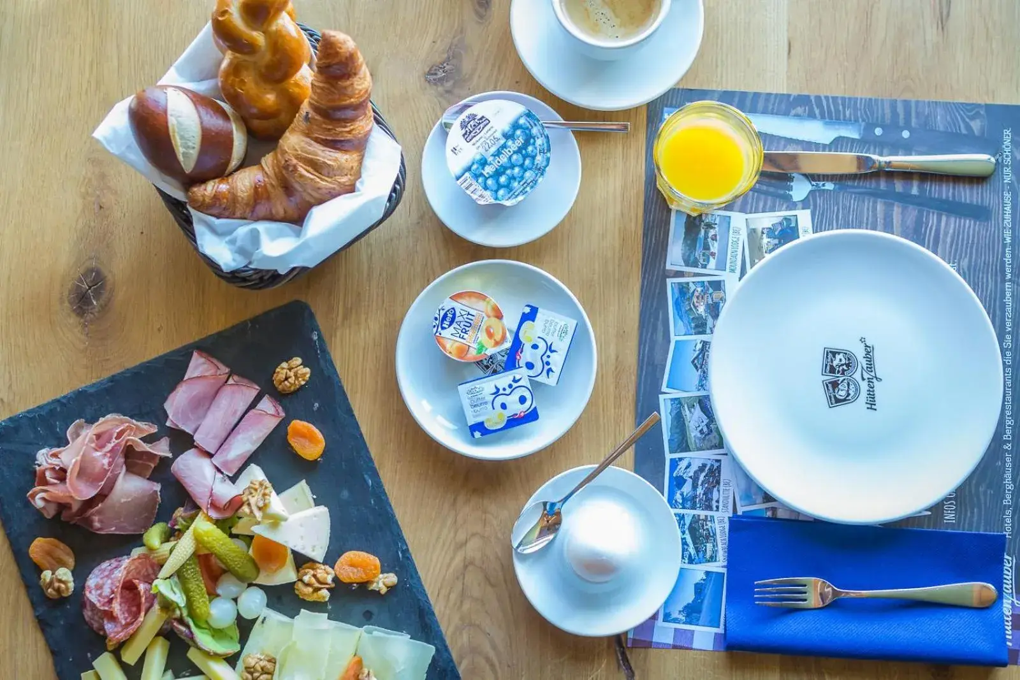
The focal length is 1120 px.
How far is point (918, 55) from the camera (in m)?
0.893
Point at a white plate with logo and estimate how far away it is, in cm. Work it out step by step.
Pixel: (856, 376)
Endpoints: (754, 268), (958, 484)
Apparent size = √((958 - 754)² + (484 - 268)²) = 297 px
True size ≈ 22.6 cm
Distance = focal length × true size / apparent size = 1120 × 22.6 / 297 = 85.2 cm
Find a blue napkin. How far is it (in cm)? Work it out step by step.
Pixel: (865, 572)
Endpoints: (727, 576), (1002, 605)
Apparent size = √((1002 - 727)² + (605 - 576)²) = 277 px
True size ≈ 21.2 cm
Distance = focal length × true size / apparent size = 1120 × 21.2 / 277 = 85.7 cm
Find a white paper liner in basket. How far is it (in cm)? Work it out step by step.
Pixel: (260, 234)
Endpoints: (113, 109), (358, 234)
Apparent size = √((358 - 113)² + (234 - 109)²) = 275 px
True size ≈ 19.4 cm
Distance = focal length × true size / apparent size = 1120 × 19.4 / 275 = 79.0 cm
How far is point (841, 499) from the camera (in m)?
0.844
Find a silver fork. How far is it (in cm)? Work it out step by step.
Pixel: (829, 593)
Endpoints: (755, 591), (998, 596)
Apparent size = √((998 - 755)² + (596 - 591)²) = 243 px
True size ≈ 18.5 cm
Distance = focal length × true size / apparent size = 1120 × 18.5 / 243 = 85.3 cm
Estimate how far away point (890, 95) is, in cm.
89.4
